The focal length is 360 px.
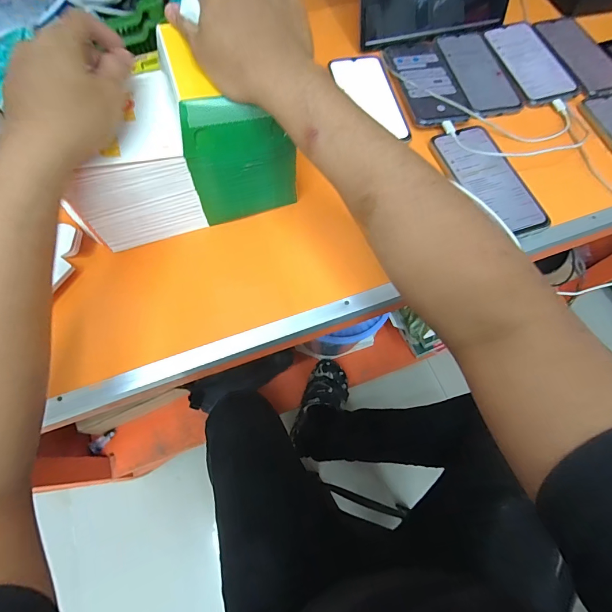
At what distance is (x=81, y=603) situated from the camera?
857 millimetres

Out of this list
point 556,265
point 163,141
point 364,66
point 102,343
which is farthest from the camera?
point 556,265

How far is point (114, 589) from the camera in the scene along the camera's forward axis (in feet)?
2.916

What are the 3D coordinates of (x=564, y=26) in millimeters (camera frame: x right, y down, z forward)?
(404, -438, 557)

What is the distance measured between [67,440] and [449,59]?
1128mm

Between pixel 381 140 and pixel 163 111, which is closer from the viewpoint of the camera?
pixel 381 140

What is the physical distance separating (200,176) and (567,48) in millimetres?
587

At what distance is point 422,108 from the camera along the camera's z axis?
0.481 m

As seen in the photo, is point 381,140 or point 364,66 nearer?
point 381,140

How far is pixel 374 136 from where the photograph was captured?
0.813 ft

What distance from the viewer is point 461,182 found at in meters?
0.441

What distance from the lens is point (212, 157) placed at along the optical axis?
32.3 cm

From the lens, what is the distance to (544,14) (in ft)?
1.941

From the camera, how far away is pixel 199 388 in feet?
2.945

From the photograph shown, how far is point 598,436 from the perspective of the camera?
0.625 feet

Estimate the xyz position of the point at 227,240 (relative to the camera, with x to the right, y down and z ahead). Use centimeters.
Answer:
(-9.9, -8.4, 45.3)

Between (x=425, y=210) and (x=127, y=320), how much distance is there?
0.334m

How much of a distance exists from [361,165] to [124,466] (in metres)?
0.976

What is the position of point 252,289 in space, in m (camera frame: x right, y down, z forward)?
(-0.068, -0.021, 0.451)

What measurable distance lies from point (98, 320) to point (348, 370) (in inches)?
30.67

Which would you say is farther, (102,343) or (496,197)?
(496,197)

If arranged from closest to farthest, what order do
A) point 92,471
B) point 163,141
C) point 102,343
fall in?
point 163,141
point 102,343
point 92,471

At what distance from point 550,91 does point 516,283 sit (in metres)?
0.445
